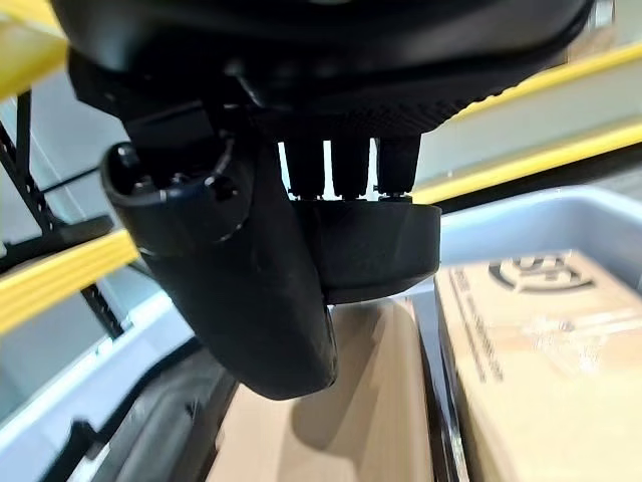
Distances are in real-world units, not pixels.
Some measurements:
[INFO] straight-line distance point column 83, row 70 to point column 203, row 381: 22.6 centimetres
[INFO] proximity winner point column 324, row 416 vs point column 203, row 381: Point column 324, row 416
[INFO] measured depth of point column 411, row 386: 14.4 centimetres
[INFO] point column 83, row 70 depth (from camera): 5.3 centimetres
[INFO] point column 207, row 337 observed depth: 7.2 centimetres
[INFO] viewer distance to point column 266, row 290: 6.6 centimetres
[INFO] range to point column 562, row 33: 4.6 centimetres
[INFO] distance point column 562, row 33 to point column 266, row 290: 6.7 centimetres
